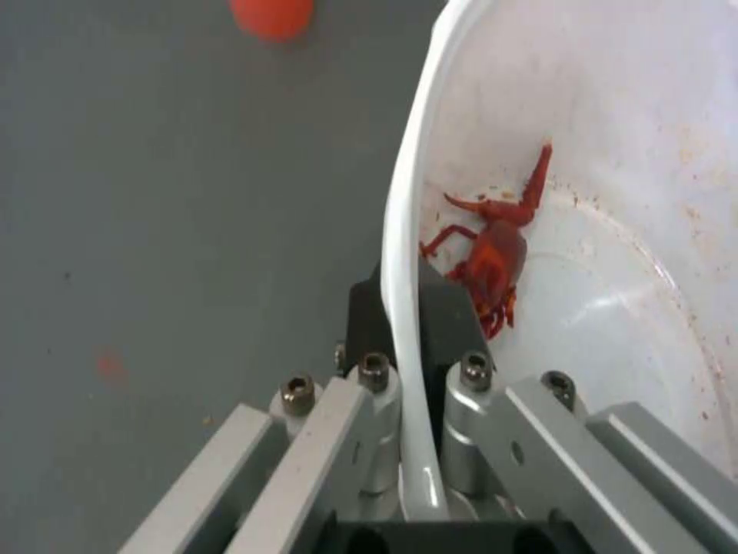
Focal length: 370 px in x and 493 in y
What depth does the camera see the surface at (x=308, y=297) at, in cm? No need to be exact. About 20 cm
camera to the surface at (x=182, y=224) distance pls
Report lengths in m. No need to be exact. About 0.20 m
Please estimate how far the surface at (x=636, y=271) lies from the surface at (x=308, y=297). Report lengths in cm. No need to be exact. About 17 cm
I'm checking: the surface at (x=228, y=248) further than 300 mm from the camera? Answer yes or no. No
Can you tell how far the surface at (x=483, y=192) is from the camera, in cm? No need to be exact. About 19 cm
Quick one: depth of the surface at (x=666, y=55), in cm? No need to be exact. About 16 cm
